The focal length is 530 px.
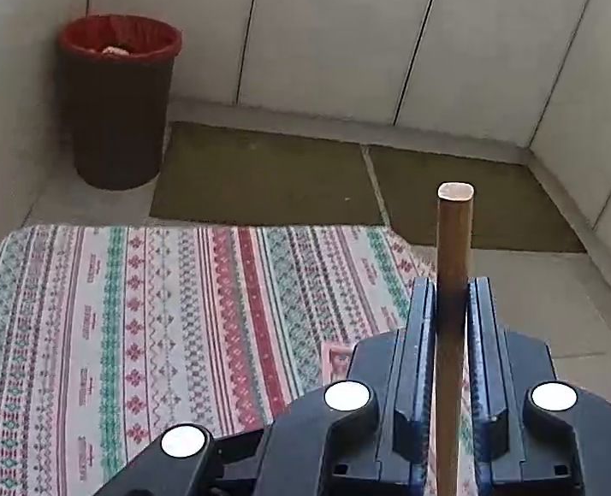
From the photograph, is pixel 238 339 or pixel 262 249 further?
pixel 262 249

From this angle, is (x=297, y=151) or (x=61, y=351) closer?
(x=61, y=351)

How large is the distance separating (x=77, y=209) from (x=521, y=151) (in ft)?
3.83

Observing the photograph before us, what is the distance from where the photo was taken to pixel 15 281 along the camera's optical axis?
50.4 cm

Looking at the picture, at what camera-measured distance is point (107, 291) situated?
0.52 meters

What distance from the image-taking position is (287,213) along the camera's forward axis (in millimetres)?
1112

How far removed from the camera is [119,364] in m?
0.46

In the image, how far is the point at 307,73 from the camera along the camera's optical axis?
1.21 metres

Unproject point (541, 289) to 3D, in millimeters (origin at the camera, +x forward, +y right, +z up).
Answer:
(1033, 489, -97)

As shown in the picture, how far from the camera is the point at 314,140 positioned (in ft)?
4.43

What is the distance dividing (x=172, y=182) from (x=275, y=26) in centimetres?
41.7

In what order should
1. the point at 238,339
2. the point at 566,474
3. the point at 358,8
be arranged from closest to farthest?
the point at 566,474 → the point at 238,339 → the point at 358,8

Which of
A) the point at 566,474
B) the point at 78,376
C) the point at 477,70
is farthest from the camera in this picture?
the point at 477,70

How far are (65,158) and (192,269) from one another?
2.397ft

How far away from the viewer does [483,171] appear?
4.501ft

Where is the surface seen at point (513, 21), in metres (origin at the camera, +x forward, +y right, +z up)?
(1.123, 0.491, 0.550)

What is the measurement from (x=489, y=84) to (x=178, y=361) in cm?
109.4

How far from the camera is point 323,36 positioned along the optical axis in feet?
3.77

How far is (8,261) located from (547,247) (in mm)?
1099

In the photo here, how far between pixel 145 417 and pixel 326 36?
974mm

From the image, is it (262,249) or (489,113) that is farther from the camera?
(489,113)

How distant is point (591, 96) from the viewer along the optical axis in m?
1.08

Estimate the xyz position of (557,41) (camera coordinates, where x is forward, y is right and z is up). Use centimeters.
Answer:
(115.2, 62.5, 52.3)
